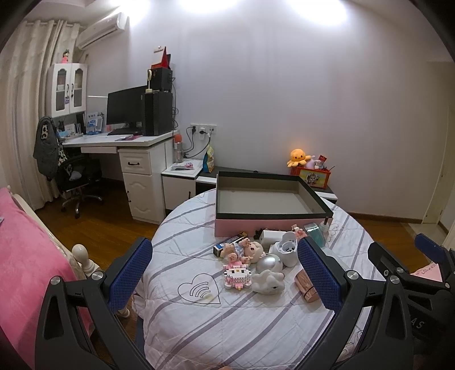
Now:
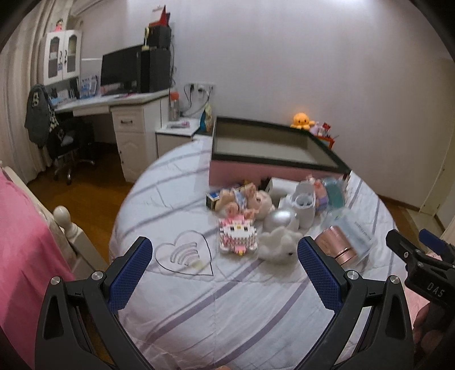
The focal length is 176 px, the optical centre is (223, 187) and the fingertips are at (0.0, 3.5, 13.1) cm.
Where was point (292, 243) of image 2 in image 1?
[275, 280]
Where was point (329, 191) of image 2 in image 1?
[311, 235]
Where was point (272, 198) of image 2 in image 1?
[263, 246]
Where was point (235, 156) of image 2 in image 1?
[235, 214]
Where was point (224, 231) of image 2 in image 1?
[227, 273]
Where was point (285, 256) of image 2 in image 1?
[271, 289]
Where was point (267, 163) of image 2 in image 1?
[260, 218]
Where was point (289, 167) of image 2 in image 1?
[278, 219]
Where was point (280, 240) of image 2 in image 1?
[266, 279]
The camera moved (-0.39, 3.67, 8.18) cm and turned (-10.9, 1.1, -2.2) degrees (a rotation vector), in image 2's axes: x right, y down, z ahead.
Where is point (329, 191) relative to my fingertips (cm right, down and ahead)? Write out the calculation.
In image 1: (311, 235)
Lens distortion: too large to triangulate
Estimated depth ≈ 24.6 cm
Right of the camera ≈ 17.2 cm
Down from the camera ≈ 0.7 cm
From the fingertips = (right, down, depth) - fingertips = (17.2, 0.7, 24.6) - (0.0, 3.5, 13.1) = (17.2, -2.8, 11.5) cm
Between the fingers? no
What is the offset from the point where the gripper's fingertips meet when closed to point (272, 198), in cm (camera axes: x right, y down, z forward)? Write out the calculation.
In image 1: (263, 246)
Lens distortion: too large to triangulate
Estimated depth ≈ 26.1 cm
Right of the camera ≈ 7.6 cm
Down from the camera ≈ 1.7 cm
From the fingertips = (right, down, depth) - fingertips = (7.6, 1.7, 26.1) - (0.0, 3.5, 13.1) = (7.6, -1.8, 13.0) cm
Between the fingers? no
